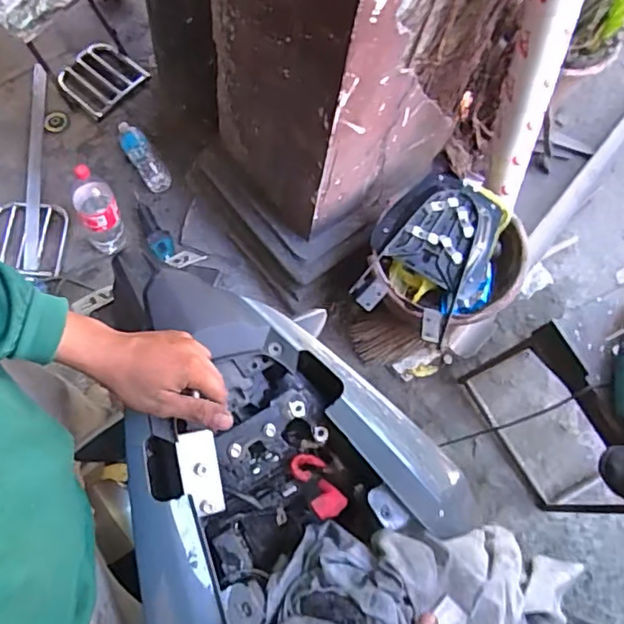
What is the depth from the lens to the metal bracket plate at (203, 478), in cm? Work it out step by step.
Edge pixels: (192, 431), (207, 516)
Actual size parallel to the image plane ≈ 9.1 cm
Apparent size = sqrt((207 - 192)^2 + (516 - 431)^2) = 86 px
Focal length ≈ 560 px
Distance from the camera = focal length * actual size / apparent size = 560 * 9.1 / 86 = 59.3 cm
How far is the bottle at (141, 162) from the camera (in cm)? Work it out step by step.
Edge pixels: (120, 123), (165, 191)
Actual size parallel to the image plane ≈ 25.4 cm
Apparent size = sqrt((165 - 120)^2 + (191 - 123)^2) = 82 px
Distance from the camera = focal length * actual size / apparent size = 560 * 25.4 / 82 = 173.5 cm
